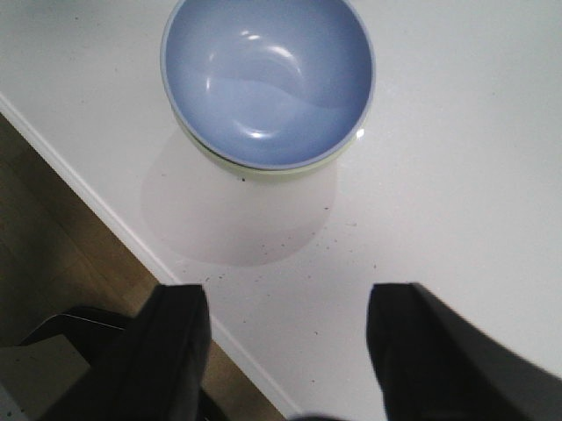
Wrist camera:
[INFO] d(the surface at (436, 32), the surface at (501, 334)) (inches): 10.1
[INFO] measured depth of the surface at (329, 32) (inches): 12.1
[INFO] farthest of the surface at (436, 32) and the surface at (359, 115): surface at (436, 32)
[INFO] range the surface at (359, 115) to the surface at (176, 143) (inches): 5.6
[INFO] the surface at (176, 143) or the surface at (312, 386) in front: surface at (312, 386)
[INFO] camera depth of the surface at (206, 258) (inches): 11.8
